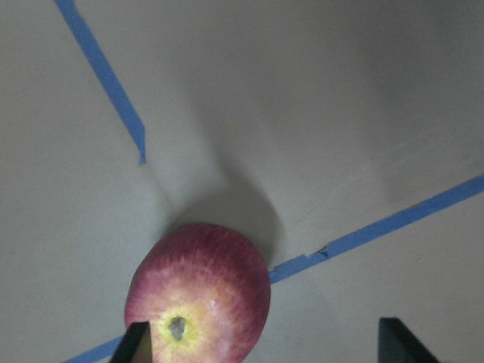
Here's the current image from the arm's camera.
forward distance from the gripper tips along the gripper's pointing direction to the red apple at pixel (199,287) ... 0.013 metres
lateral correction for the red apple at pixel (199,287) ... left
